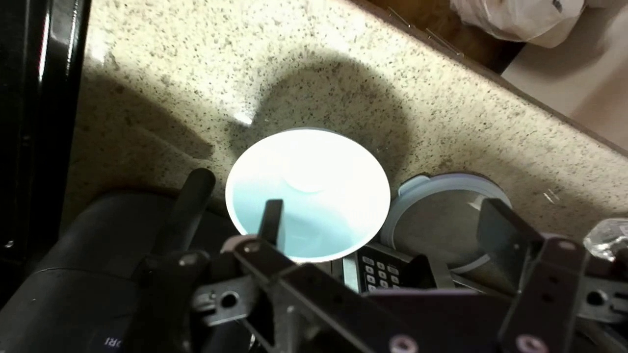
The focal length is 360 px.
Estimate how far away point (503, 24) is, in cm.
80.7
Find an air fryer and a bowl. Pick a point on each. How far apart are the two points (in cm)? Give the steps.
Air fryer: at (74, 294), depth ≈ 33.6 cm
Bowl: at (309, 190), depth ≈ 48.2 cm
Gap in the image plane ≈ 23.5 cm
Depth gap = 48.2 - 33.6 = 14.6 cm
Total distance = sqrt(gap in the image plane^2 + depth gap^2) = sqrt(23.5^2 + 14.6^2) = 27.7 cm
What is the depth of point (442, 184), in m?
0.468
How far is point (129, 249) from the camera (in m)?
0.391
